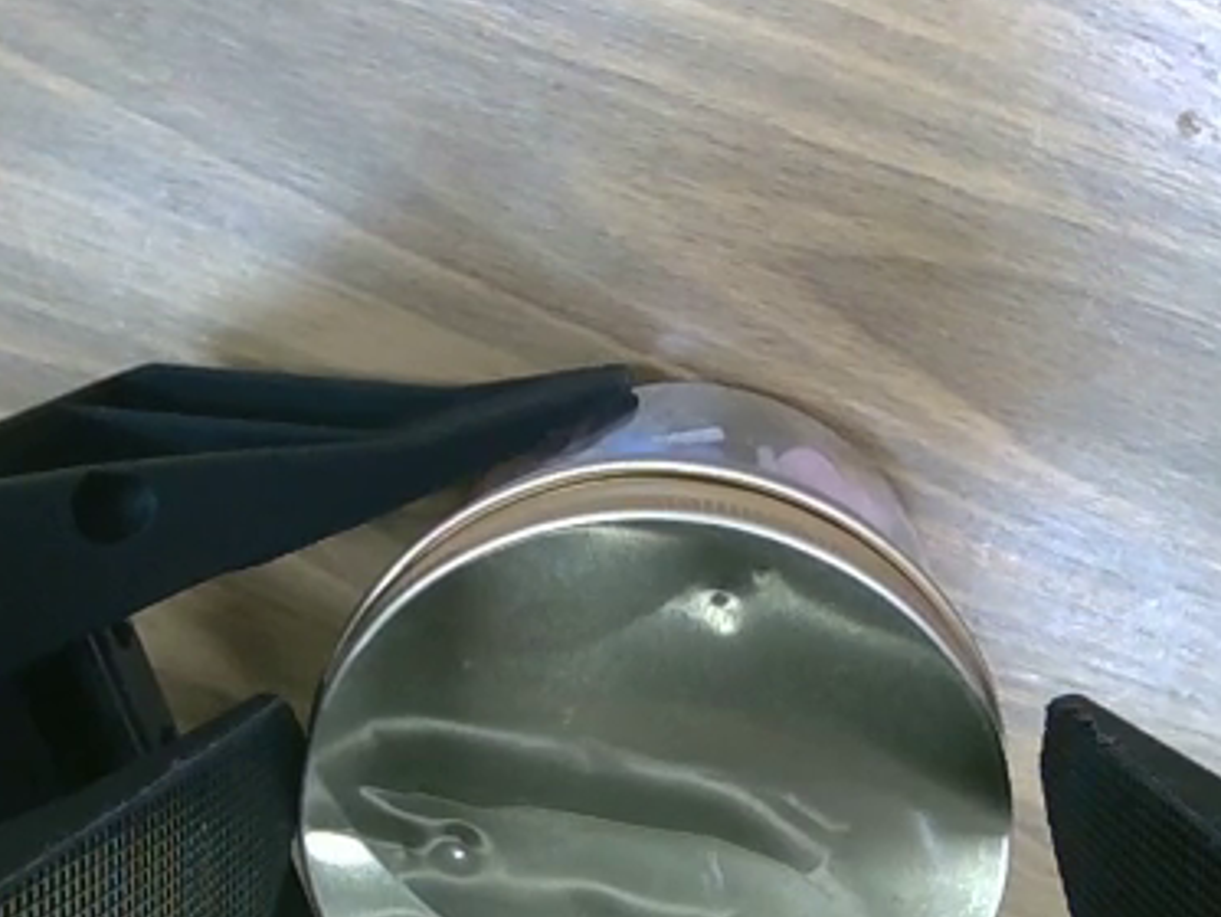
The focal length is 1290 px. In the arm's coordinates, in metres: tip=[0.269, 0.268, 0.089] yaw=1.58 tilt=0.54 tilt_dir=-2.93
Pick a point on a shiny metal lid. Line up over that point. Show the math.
Shiny metal lid: pixel (653, 810)
Where the gripper would land: (660, 727)
Offset right in the image ≈ 0.000 m
Offset up in the image ≈ -0.009 m
Image right, in the arm's axes = (cos(yaw), sin(yaw)) = (cos(1.58), sin(1.58)) = (-0.009, 1.000)
Image up, in the arm's axes = (-sin(yaw), cos(yaw)) = (-1.000, -0.009)
Move = offset right · image right + offset up · image up = 0.000 · (-0.009, 1.000) + (-0.009) · (-1.000, -0.009) = (0.009, 0.000) m
Goal = tip + move = (0.269, 0.268) + (0.009, 0.000) = (0.278, 0.268) m
Distance to move = √(0.009² + 0.000²) = 0.009 m
Lined up before moving (within 0.02 m)? 0.009 < 0.02, so yes
